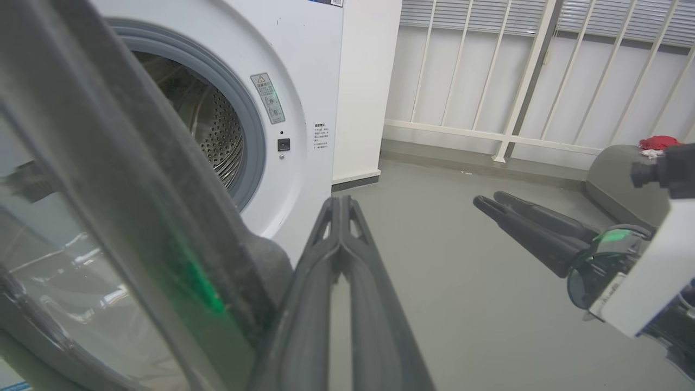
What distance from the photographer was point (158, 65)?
0.342 meters

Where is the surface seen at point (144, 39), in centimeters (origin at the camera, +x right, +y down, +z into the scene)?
(-24.2, -17.8, 31.1)

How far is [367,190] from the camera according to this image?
1.301 m

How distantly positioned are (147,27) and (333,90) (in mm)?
253

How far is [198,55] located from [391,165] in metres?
1.311

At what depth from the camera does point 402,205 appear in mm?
1217

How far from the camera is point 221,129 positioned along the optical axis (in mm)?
438

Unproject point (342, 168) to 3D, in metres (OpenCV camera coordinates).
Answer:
(-0.016, -0.092, 1.245)

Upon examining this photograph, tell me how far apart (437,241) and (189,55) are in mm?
911

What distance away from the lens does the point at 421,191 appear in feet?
4.339

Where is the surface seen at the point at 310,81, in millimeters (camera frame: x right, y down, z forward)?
(-56, -169, 424)

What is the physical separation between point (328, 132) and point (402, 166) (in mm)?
1153

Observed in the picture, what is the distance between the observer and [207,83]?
1.261ft

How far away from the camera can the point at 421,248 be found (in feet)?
3.103

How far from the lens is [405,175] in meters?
1.491

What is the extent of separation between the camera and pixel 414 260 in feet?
2.934

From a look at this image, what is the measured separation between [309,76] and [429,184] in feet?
3.591
